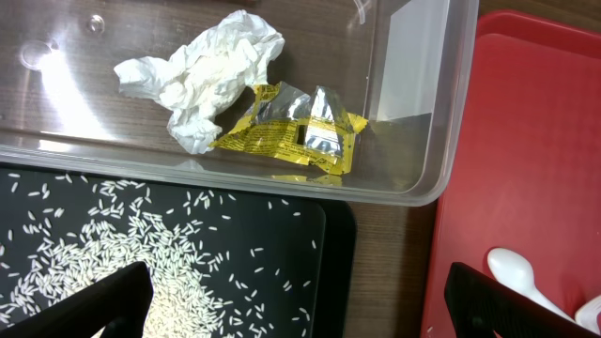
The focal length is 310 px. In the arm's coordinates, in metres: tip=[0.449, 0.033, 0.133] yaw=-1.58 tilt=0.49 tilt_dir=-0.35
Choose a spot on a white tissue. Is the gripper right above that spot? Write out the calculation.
White tissue: pixel (194, 84)
Where the gripper would land: (267, 215)
Gap right in the picture ≈ -0.049 m
Gap up in the picture ≈ 0.088 m
Picture right, in the arm's axes = (cos(yaw), sin(yaw)) = (cos(-1.58), sin(-1.58)) = (-0.009, -1.000)
Picture up, in the arm's axes = (-sin(yaw), cos(yaw)) = (1.000, -0.009)
Move = gap right × picture right + gap up × picture up = -0.049 × (-0.009, -1.000) + 0.088 × (1.000, -0.009) = (0.088, 0.048) m
Goal = tip + move = (0.449, 0.033) + (0.088, 0.048) = (0.537, 0.081) m
Length of the move = √(0.088² + 0.048²) = 0.100 m
Lined up (within 0.02 m)? 0.100 ≥ 0.02, so no
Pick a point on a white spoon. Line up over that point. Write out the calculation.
White spoon: pixel (510, 267)
Where the gripper would land: (267, 215)
Gap right in the picture ≈ 0.218 m
Gap up in the picture ≈ -0.050 m
Picture right, in the arm's axes = (cos(yaw), sin(yaw)) = (cos(-1.58), sin(-1.58)) = (-0.009, -1.000)
Picture up, in the arm's axes = (-sin(yaw), cos(yaw)) = (1.000, -0.009)
Move = gap right × picture right + gap up × picture up = 0.218 × (-0.009, -1.000) + (-0.050) × (1.000, -0.009) = (-0.052, -0.218) m
Goal = tip + move = (0.449, 0.033) + (-0.052, -0.218) = (0.397, -0.185) m
Length of the move = √((-0.052)² + (-0.218)²) = 0.224 m
Lined up before the move (within 0.02 m)? 0.224 ≥ 0.02, so no
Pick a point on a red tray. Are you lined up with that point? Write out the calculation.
Red tray: pixel (520, 203)
Where the gripper would land: (267, 215)
Gap right in the picture ≈ 0.234 m
Gap up in the picture ≈ 0.006 m
Picture right, in the arm's axes = (cos(yaw), sin(yaw)) = (cos(-1.58), sin(-1.58)) = (-0.009, -1.000)
Picture up, in the arm's axes = (-sin(yaw), cos(yaw)) = (1.000, -0.009)
Move = gap right × picture right + gap up × picture up = 0.234 × (-0.009, -1.000) + 0.006 × (1.000, -0.009) = (0.004, -0.234) m
Goal = tip + move = (0.449, 0.033) + (0.004, -0.234) = (0.453, -0.201) m
Length of the move = √(0.004² + (-0.234)²) = 0.234 m
Lined up (within 0.02 m)? 0.234 ≥ 0.02, so no
